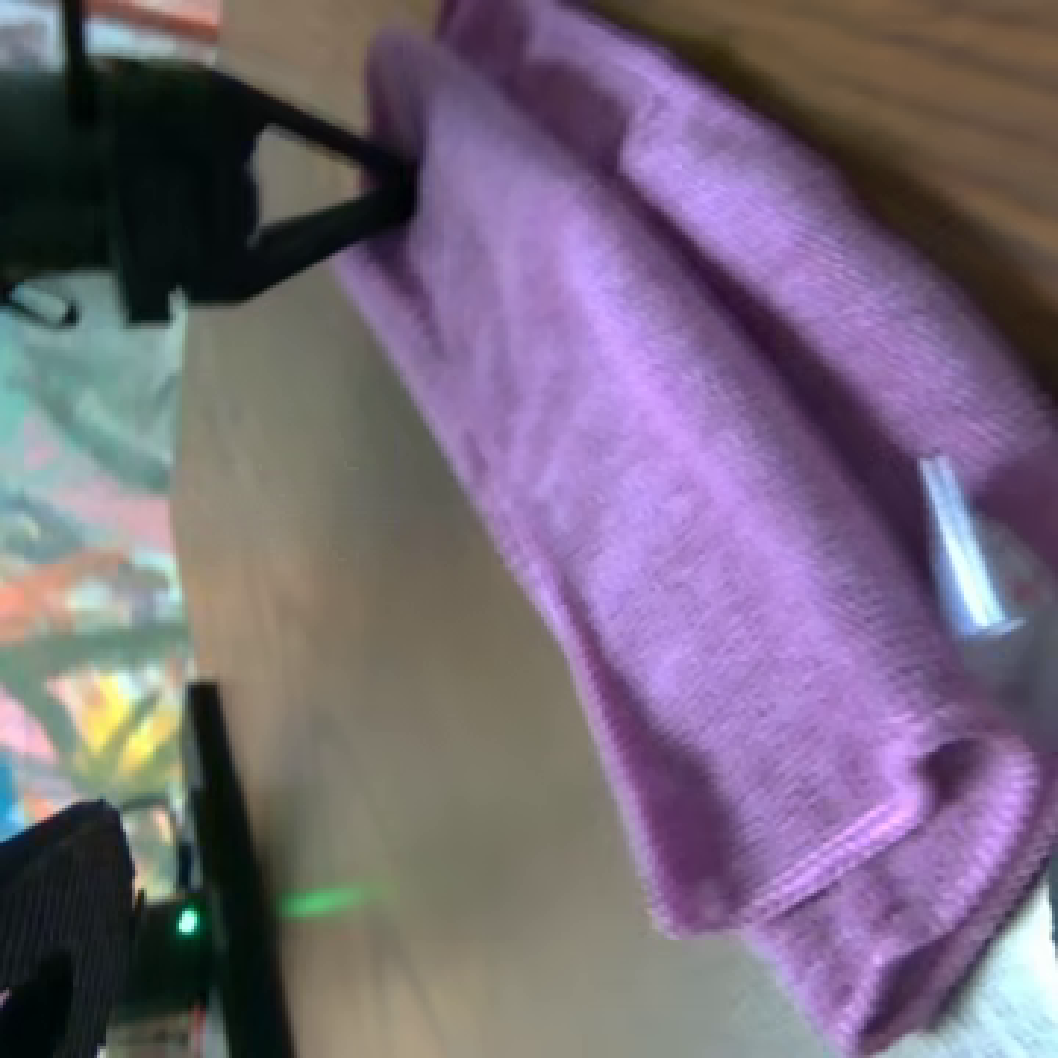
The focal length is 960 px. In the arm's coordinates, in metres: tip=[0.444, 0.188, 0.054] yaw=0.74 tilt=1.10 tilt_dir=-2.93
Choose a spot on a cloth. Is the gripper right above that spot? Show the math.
Cloth: at (689, 357)
Where the gripper would land: (1005, 795)
Error right in the image ~ -0.058 m
Error up in the image ~ 0.069 m
Image right, in the arm's axes = (cos(yaw), sin(yaw)) = (cos(0.74), sin(0.74)) = (0.738, 0.674)
Image up, in the arm's axes = (-sin(yaw), cos(yaw)) = (-0.674, 0.738)
Move = error right * image right + error up * image up = -0.058 * (0.738, 0.674) + 0.069 * (-0.674, 0.738) = (-0.089, 0.012) m
Target = tip + move = (0.444, 0.188) + (-0.089, 0.012) = (0.355, 0.200) m
Distance to move = sqrt((-0.089)**2 + 0.012**2) = 0.090 m
Lined up (within 0.02 m)? 0.090 >= 0.02, so no
